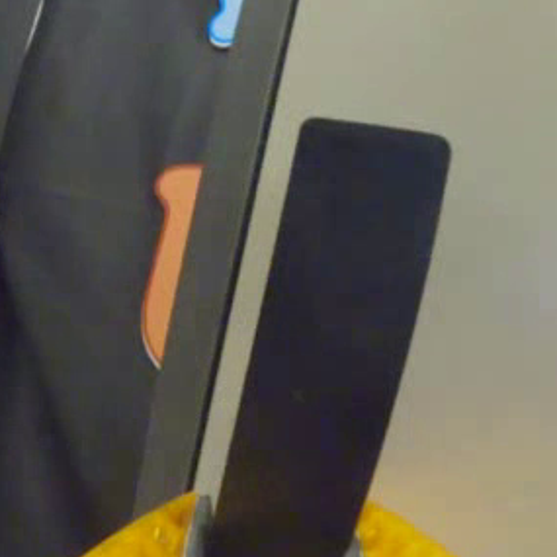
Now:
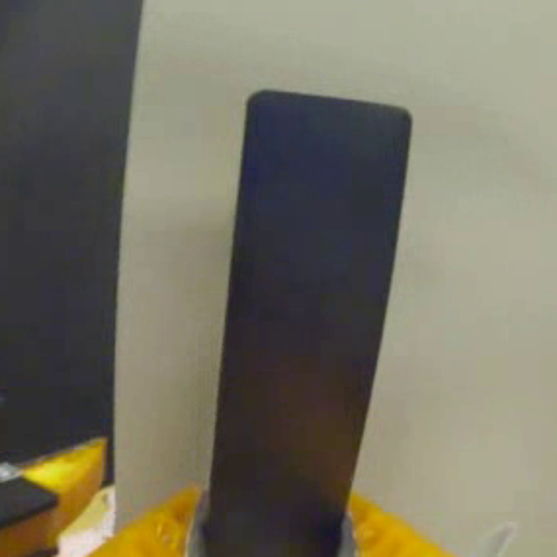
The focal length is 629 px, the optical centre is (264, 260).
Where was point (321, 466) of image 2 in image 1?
moved
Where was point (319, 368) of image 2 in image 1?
moved
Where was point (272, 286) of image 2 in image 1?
moved
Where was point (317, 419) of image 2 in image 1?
moved
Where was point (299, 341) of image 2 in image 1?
moved
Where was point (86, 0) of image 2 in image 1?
out of view
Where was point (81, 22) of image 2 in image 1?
out of view
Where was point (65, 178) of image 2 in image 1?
out of view
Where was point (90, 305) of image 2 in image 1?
out of view
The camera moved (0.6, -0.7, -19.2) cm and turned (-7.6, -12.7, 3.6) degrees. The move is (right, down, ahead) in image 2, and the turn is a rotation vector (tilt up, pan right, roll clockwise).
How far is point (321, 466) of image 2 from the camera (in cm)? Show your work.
In image 1: it moved, so can't triangulate
Depth by eye ≈ 12.2 cm
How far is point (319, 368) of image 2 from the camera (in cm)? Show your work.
In image 1: it moved, so can't triangulate
Depth by eye ≈ 11.7 cm
